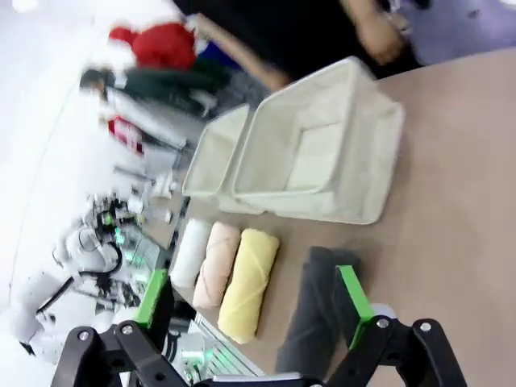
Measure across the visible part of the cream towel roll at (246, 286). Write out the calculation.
Actual size ~ 6.7 cm
Edge pixels: (230, 282), (263, 290)
Apparent size = sqrt((263 - 230)**2 + (290 - 282)**2) = 34 px
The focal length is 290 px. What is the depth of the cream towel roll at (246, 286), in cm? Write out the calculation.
Depth = focal length * actual size / apparent size = 290 * 6.7 / 34 = 57.1 cm
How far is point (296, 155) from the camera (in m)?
0.647
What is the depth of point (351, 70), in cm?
37.8
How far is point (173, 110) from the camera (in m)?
1.644
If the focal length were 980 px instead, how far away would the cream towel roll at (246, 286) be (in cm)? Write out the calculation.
Depth = focal length * actual size / apparent size = 980 * 6.7 / 34 = 193.1 cm
